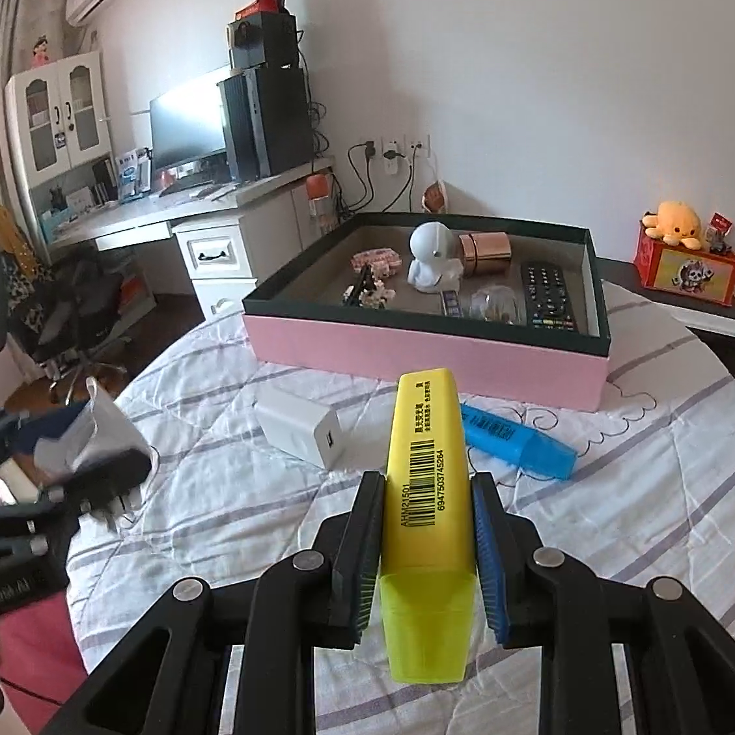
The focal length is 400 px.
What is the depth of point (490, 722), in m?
0.12
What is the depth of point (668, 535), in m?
0.18
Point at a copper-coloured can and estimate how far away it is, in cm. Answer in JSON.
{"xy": [488, 250], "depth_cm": 38.9}
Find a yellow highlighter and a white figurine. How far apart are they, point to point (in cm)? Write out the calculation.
Yellow highlighter: pixel (426, 580), depth ≈ 9.0 cm
White figurine: pixel (433, 271), depth ≈ 36.9 cm
Difference across the image ≈ 15.4 cm
Depth difference = 36.9 - 9.0 = 27.9 cm
Total distance = √(difference across the image² + depth difference²) = √(15.4² + 27.9²) = 31.9 cm
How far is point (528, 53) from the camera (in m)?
0.87
